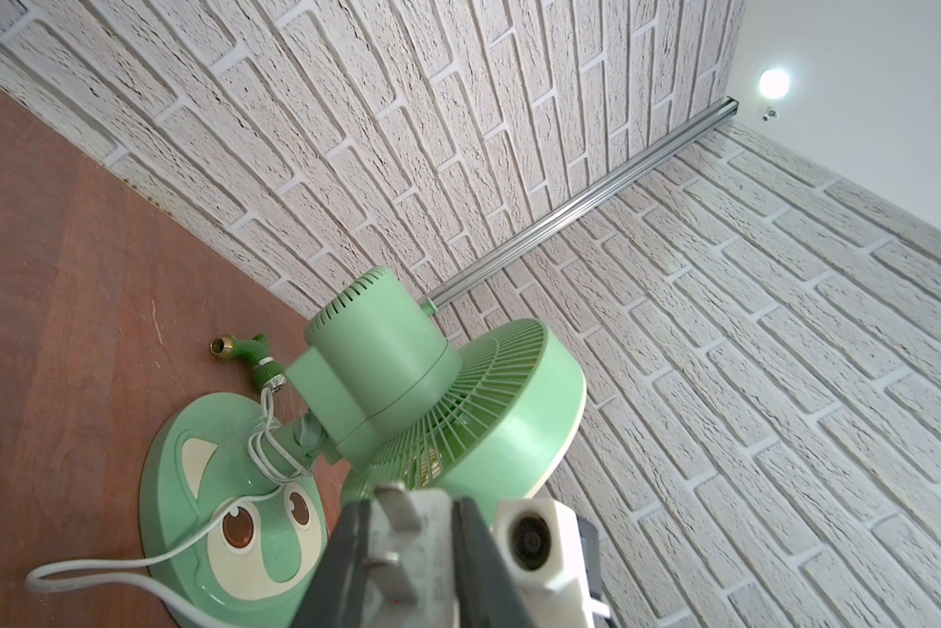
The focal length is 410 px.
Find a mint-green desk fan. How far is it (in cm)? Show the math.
Pixel: (463, 421)
Edges: (143, 541), (548, 329)
Span in the image = sqrt((548 - 143)^2 + (541 - 329)^2) = 457 px
True span: about 31.8 cm
Distance from the camera = focal length * true span / span in the image = 410 * 31.8 / 457 = 28.5 cm
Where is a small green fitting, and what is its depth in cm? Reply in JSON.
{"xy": [230, 347], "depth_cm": 45.7}
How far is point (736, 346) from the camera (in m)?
0.659
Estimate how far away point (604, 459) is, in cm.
65.9
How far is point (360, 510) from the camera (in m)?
0.087
